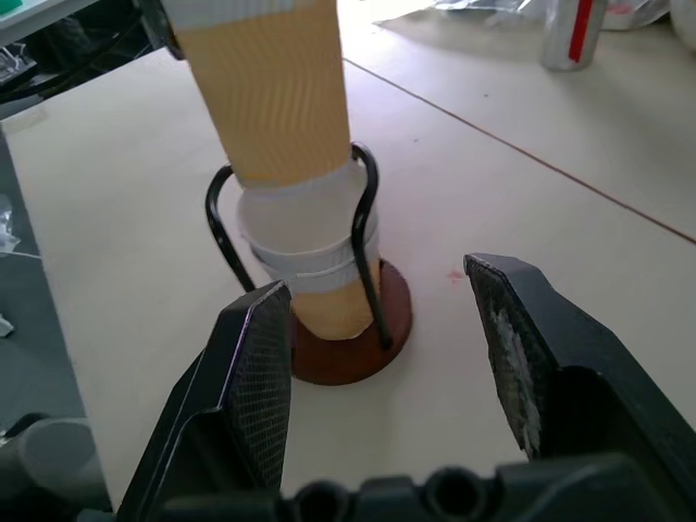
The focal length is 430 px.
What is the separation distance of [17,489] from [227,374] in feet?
1.608

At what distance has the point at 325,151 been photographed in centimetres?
18.0

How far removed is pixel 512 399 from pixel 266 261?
15.0cm

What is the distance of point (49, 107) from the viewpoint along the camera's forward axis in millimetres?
578

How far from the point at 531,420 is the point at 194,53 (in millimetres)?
148

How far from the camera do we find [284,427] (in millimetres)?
85

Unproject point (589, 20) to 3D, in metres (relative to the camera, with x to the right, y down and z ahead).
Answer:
(0.230, -0.225, 0.396)

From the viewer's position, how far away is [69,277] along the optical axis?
1.172ft

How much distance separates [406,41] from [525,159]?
0.878 ft

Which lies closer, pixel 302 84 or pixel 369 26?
pixel 302 84

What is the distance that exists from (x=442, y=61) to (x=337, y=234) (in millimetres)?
396

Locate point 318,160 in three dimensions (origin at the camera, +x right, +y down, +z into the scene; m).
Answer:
(-0.011, -0.042, 0.181)

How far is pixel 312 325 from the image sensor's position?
26.0 centimetres

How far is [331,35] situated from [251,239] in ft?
0.309

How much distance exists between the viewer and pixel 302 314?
0.252 metres

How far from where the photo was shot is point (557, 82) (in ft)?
1.454

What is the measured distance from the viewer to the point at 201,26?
0.137 meters

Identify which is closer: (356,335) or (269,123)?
(269,123)

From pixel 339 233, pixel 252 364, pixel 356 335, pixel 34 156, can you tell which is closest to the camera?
pixel 252 364

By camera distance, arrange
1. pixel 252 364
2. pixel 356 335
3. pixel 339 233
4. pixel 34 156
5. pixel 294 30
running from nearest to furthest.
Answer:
pixel 252 364
pixel 294 30
pixel 339 233
pixel 356 335
pixel 34 156

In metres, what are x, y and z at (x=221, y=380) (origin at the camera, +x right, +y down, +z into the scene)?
(-0.019, 0.018, 0.065)

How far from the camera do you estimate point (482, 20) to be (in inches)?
21.80
